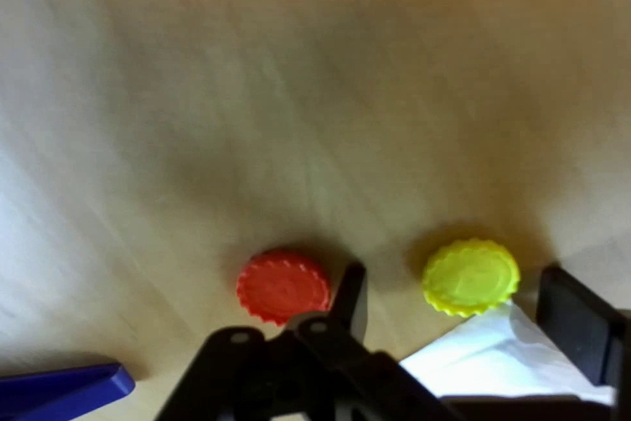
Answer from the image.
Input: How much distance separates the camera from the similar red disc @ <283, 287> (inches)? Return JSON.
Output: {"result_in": 6.3}
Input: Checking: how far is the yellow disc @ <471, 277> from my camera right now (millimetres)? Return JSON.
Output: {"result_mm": 155}
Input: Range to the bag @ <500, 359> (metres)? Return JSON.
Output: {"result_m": 0.173}
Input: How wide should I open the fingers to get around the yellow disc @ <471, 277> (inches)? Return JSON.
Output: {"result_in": 1.2}
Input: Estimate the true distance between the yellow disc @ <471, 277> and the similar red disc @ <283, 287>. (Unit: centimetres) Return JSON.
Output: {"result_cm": 6.3}
